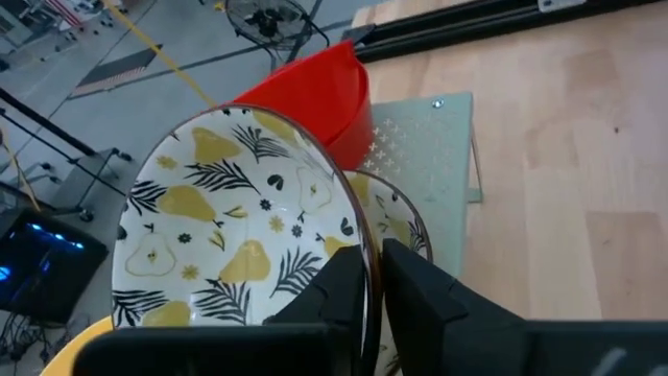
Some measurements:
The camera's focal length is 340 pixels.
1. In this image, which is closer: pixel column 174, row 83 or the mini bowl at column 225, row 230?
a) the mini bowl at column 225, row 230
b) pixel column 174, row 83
a
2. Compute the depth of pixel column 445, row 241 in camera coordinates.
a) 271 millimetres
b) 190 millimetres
b
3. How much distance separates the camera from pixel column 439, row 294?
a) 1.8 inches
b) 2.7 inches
b
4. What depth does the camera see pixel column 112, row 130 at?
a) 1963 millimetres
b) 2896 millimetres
b
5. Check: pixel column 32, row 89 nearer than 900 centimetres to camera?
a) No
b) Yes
b
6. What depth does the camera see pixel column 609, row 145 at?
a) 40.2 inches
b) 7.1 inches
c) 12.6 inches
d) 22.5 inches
c
